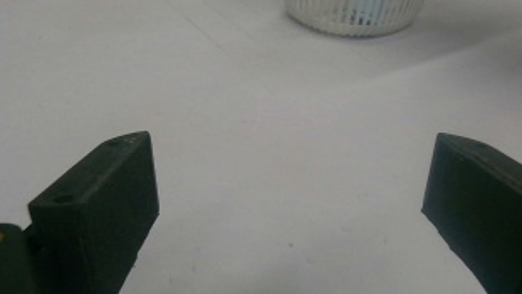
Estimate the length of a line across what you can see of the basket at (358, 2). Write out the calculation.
Actual size ~ 11.4 cm
Opposite edges: (284, 6), (420, 6)
Size in the image = 420 - 284 = 136 px
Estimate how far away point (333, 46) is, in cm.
28.5
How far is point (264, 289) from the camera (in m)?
0.14
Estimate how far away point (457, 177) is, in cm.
8.9
